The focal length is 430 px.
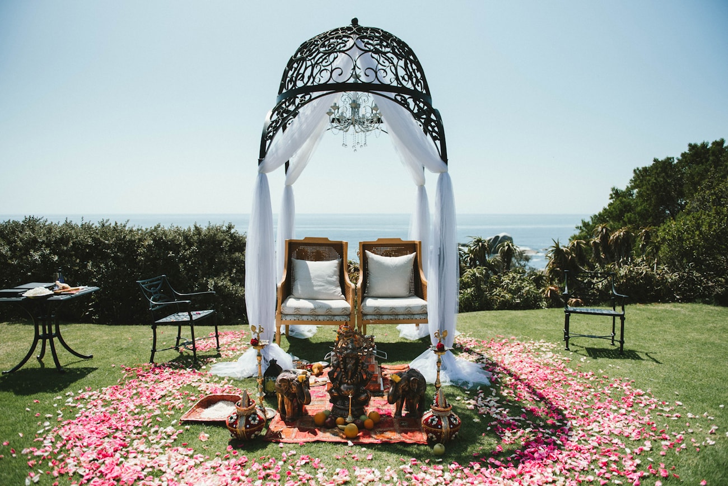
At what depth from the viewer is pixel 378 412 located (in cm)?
355

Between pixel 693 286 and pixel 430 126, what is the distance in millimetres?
6650

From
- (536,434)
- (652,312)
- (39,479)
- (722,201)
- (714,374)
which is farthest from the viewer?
(722,201)

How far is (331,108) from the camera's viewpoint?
5.44m

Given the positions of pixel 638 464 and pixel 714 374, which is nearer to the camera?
pixel 638 464

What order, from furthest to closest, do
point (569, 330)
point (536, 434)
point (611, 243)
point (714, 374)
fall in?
point (611, 243) > point (569, 330) > point (714, 374) > point (536, 434)

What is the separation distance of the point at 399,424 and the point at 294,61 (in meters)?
3.92

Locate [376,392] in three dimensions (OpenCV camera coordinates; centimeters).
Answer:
(12, 138, 394)

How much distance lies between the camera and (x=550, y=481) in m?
2.64

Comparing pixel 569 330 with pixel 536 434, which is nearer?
pixel 536 434

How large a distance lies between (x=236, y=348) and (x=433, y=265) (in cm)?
272

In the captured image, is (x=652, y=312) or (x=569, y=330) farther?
(x=652, y=312)

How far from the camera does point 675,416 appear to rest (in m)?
3.40

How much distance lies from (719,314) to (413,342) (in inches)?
203

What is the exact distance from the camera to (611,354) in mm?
5062

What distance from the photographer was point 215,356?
5.02 m

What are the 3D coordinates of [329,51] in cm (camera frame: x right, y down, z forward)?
(-39, -210, 470)

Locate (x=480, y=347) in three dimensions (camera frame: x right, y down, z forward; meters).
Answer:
(1.51, 1.35, 5.52)

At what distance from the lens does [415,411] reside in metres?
3.43

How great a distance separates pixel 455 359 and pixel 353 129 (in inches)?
127

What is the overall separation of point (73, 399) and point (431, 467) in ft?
10.3

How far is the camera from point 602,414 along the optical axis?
138 inches

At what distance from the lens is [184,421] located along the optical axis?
3369 millimetres
